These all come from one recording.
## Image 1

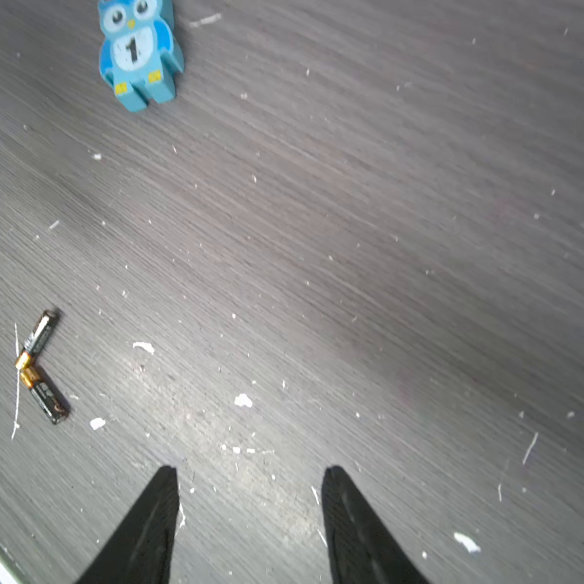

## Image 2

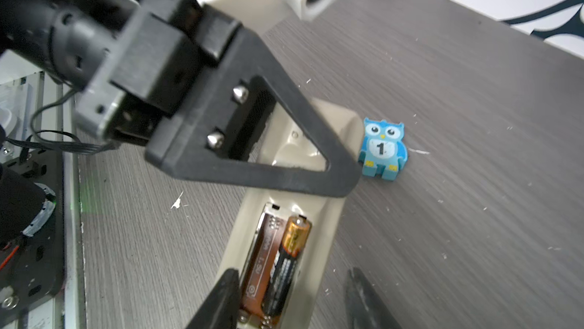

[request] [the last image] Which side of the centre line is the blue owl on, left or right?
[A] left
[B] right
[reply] [B] right
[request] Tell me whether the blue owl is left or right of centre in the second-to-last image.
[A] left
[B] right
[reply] [A] left
